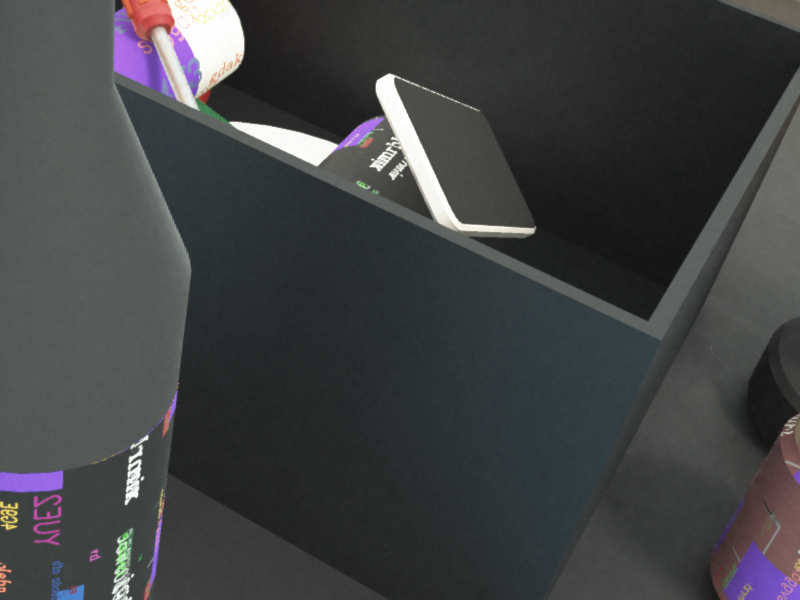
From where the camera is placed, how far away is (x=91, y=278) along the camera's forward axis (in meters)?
0.255

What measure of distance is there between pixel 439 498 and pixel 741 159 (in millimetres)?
297

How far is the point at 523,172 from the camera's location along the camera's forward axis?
675 millimetres

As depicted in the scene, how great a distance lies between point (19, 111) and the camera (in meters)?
0.239

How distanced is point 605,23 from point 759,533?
287 millimetres

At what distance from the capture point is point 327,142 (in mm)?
680

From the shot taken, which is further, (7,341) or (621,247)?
(621,247)

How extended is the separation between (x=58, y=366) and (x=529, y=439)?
0.175 meters

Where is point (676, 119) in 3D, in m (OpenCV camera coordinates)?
(0.150, -0.098, 0.615)

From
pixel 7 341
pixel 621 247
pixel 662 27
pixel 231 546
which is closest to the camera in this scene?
pixel 7 341

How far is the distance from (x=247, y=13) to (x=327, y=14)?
5.9 cm

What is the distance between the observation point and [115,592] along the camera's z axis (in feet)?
1.065

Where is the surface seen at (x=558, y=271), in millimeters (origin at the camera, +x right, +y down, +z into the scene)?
(91, -16, 656)

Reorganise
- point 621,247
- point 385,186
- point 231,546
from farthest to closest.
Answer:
point 621,247
point 385,186
point 231,546

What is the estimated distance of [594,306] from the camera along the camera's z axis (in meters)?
0.345

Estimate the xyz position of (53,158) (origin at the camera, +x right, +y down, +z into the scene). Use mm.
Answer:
(-74, -30, 244)

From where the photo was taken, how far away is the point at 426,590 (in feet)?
1.448

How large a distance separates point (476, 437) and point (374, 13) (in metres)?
0.355

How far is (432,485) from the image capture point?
0.412 m

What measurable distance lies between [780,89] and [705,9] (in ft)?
0.184

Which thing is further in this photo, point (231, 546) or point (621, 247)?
point (621, 247)

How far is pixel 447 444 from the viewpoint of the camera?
399 millimetres
